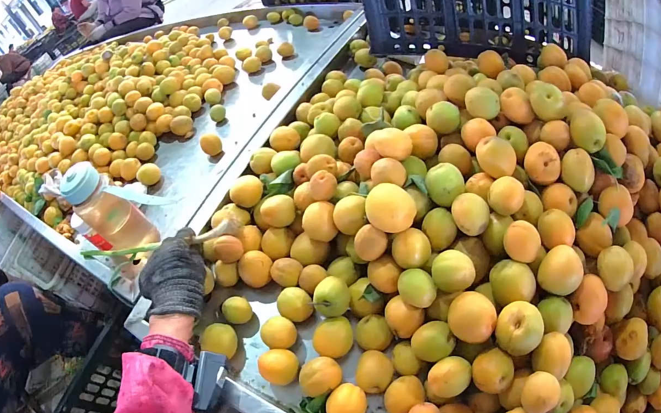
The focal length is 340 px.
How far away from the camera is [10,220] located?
104.6 cm

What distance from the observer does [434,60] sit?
56.4cm

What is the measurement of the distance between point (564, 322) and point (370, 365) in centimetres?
22.8

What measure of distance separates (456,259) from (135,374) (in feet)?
1.11

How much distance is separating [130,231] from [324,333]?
1.274ft

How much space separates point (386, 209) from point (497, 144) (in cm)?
16.2

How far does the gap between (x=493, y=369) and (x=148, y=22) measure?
7.807 feet

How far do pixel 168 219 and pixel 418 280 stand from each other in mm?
453

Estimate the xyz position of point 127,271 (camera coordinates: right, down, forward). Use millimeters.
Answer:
(-350, 104, 501)

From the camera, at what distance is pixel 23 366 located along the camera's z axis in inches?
18.39

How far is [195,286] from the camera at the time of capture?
370 millimetres

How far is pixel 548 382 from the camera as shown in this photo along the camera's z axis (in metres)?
0.23

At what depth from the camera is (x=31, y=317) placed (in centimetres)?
48.4

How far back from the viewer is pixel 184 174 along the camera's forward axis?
649mm

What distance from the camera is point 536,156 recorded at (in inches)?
13.77

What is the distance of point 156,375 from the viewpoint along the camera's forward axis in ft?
0.85

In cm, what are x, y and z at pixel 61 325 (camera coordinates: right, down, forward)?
(-60.1, 24.8, 54.8)

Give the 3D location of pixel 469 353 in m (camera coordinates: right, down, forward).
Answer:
(0.156, 0.147, 0.319)
